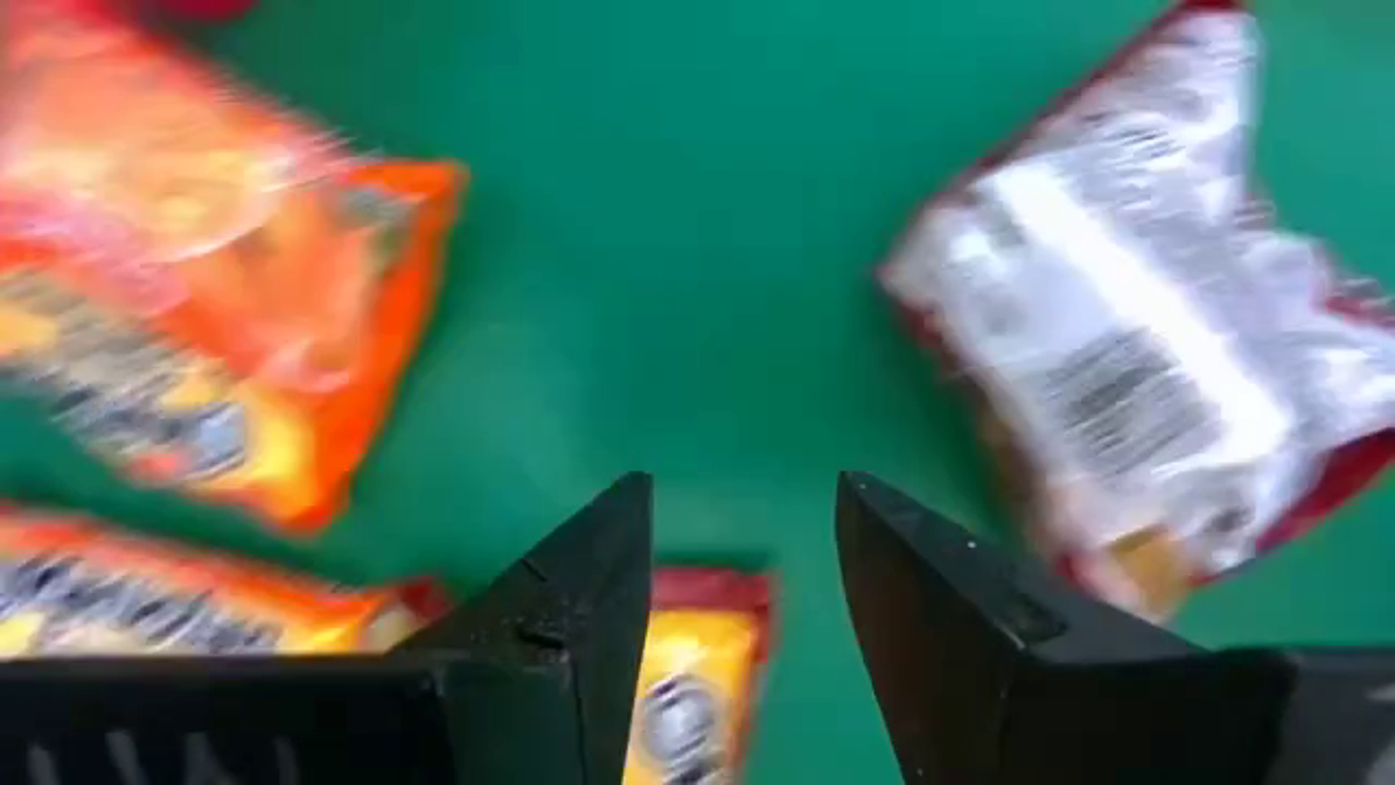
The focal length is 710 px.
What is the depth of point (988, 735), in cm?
6.3
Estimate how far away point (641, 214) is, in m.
0.198
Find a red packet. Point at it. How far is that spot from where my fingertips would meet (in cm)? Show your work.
Where the fingertips would meet: pixel (761, 507), depth ≈ 10.9 cm
Red packet: pixel (1134, 347), depth ≈ 13.9 cm
Ahead = object depth − fingertip depth = 13.9 − 10.9 = 3.0 cm
Right of the fingertips ≈ 7.6 cm
Down from the fingertips ≈ -2.6 cm
Distance = √(ahead² + right² + down²) = √(3.0² + 7.6² + (-2.6)²) = 8.6 cm
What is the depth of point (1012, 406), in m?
0.144
